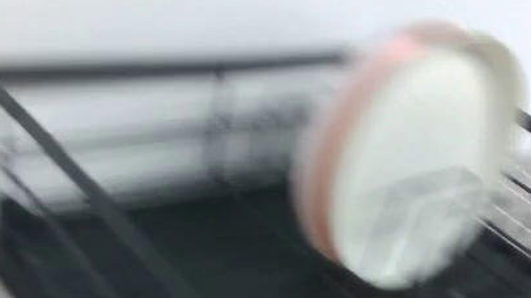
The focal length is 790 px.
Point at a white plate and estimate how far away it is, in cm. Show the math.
Location: (398, 169)
Edges: (337, 260), (493, 39)
Apparent span = √((493 - 337)² + (260 - 39)²) = 271 px
Real span ≈ 17.6 cm
Depth = focal length × real span / apparent span = 790 × 17.6 / 271 = 51.3 cm
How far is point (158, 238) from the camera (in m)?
0.572
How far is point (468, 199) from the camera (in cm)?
59.2
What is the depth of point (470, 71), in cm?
52.8
